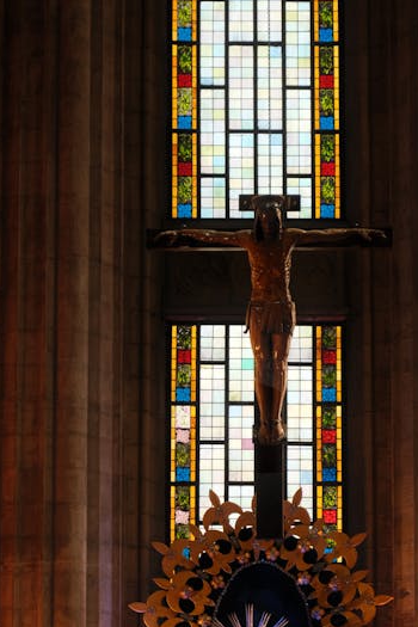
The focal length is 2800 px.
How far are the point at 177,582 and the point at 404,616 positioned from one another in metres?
2.64

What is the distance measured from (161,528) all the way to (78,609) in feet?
6.36

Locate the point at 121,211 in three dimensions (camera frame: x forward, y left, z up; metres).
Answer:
(31.47, 0.98, 1.13)

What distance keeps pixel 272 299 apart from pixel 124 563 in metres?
3.57

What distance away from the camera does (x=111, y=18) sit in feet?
104

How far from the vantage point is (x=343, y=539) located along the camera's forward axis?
2933 cm

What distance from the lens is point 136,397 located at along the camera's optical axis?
3135 centimetres

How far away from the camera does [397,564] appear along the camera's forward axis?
99.6ft

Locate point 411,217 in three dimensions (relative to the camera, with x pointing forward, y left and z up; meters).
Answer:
(31.00, -2.24, 1.06)

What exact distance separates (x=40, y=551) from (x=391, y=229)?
5.04m

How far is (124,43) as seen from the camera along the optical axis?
3206cm

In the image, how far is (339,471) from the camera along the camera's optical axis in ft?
103

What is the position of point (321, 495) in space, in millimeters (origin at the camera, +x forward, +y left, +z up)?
(31354, -1265, -2035)

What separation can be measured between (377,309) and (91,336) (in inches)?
133

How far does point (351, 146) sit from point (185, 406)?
3.57 m

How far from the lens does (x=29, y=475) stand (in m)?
30.0

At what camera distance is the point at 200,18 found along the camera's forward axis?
3261cm

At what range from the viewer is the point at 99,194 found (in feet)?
102
